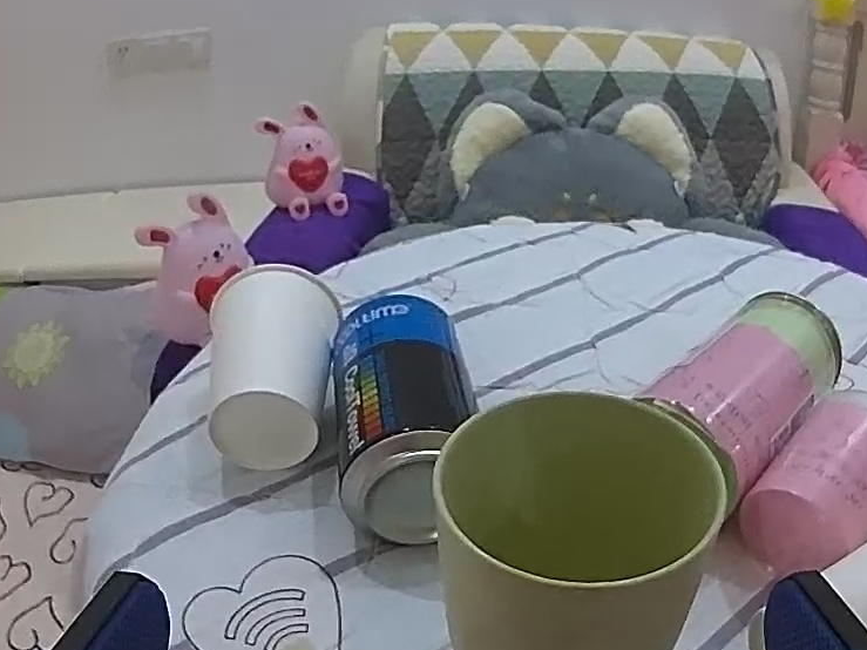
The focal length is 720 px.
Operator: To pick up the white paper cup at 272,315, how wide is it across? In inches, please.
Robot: About 2.2 inches across.
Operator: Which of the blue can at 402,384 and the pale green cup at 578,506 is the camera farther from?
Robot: I'd go with the blue can.
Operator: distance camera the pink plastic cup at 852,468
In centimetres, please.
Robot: That's 25.6 centimetres.
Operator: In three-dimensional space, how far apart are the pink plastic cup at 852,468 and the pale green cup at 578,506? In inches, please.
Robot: About 4.7 inches.
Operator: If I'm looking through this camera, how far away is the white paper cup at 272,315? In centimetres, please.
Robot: Depth: 34.7 centimetres.
